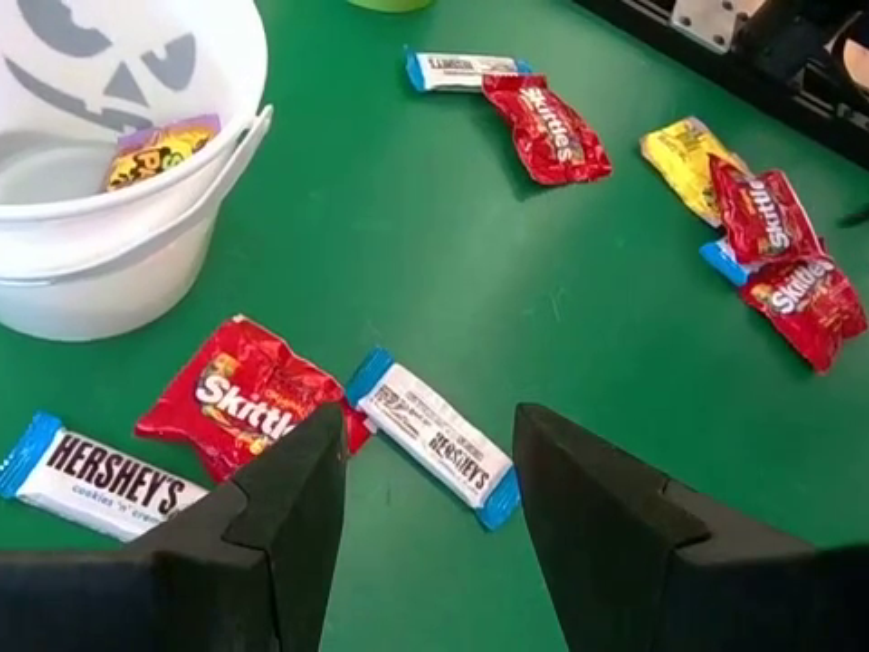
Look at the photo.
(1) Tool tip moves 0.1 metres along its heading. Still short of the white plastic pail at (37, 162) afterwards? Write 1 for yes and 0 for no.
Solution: 1
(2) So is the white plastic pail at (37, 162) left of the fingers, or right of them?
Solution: Left, as far as I can tell.
